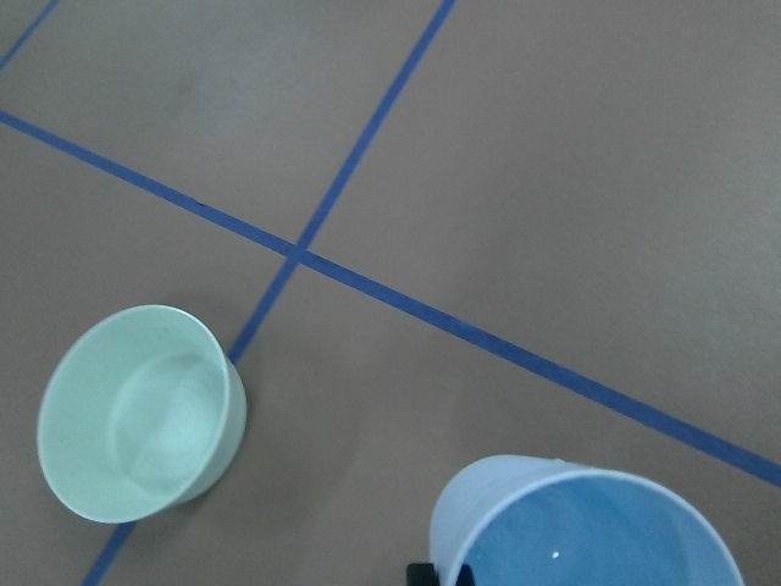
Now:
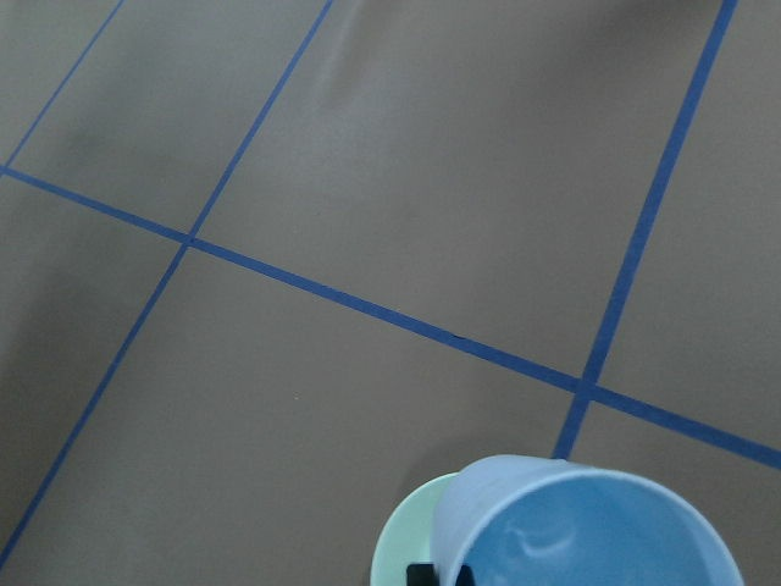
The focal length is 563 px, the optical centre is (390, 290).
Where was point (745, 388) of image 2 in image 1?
[430, 280]
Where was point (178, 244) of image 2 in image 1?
out of view
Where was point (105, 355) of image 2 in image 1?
out of view
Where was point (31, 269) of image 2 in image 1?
out of view
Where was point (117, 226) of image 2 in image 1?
out of view
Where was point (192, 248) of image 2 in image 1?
out of view
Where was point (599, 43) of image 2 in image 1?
out of view
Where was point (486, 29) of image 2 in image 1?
out of view
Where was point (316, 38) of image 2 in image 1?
out of view
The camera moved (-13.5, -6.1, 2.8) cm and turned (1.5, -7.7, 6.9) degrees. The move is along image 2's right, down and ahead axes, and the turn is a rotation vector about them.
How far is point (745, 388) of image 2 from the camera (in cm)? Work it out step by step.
Same point in image 1: (430, 280)
Lens distortion: small
Corrected for the turn = (430, 280) rotated by (-1.5, 7.7, -6.9) degrees = (506, 285)
Disparity in x = 506 - 745 = -239 px
Pixels from centre = 506 - 390 = 116 px
Depth = (focal length * move right - pixels from centre * move ahead) / disparity = (563 * (-13.5) - 116 * 2.8) / (-239) = (-7600.5 - 324.8) / (-239) = -7925.3 / (-239) = 33.2 cm
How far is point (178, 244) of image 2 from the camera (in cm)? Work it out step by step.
Same point in image 1: out of view, so can't triangulate
Estimated depth: about 54.7 cm
